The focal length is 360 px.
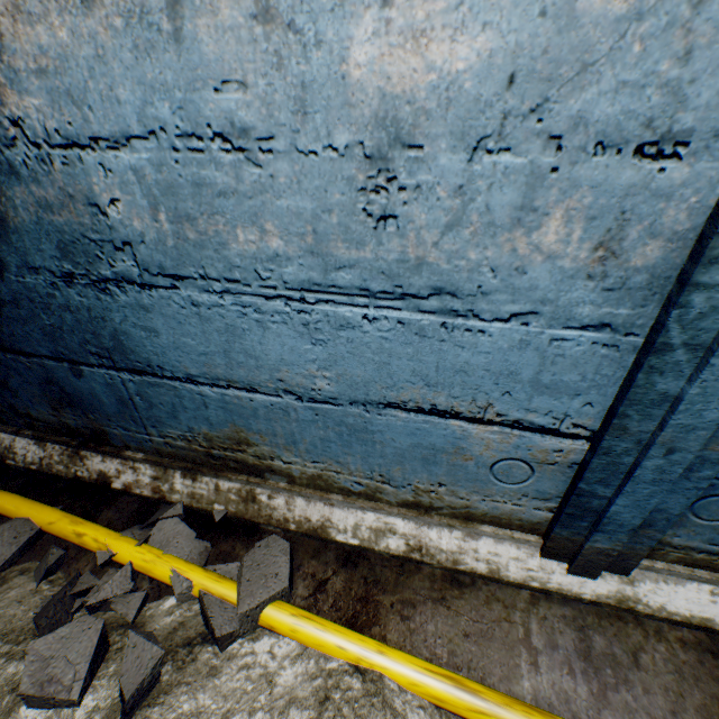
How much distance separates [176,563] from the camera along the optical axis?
1.22 meters

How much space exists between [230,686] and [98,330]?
42.7 inches

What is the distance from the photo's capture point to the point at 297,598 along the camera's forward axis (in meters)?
1.19

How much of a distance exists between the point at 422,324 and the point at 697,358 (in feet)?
1.75

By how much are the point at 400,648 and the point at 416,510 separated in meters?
0.39

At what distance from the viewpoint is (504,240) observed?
70 centimetres

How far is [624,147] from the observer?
0.58 m

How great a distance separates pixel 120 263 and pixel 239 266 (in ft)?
1.15

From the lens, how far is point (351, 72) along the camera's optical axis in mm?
606

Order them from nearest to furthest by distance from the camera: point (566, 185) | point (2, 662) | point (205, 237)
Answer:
point (566, 185) < point (205, 237) < point (2, 662)

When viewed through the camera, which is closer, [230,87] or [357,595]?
[230,87]

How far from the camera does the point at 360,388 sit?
1.00m

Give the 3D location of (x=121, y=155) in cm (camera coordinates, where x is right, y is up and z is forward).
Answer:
(-52, 44, 78)

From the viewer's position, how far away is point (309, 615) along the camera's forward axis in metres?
1.10

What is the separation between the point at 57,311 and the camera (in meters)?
1.11

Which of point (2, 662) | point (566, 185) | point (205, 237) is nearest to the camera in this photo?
point (566, 185)

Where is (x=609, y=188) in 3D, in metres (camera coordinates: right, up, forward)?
(0.43, 0.29, 0.61)

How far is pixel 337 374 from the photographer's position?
990mm

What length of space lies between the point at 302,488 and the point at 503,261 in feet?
3.41

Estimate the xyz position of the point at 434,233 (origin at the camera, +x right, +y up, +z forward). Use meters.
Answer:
(0.15, 0.25, 0.72)

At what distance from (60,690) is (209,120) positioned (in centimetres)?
141

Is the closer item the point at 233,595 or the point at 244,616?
the point at 244,616
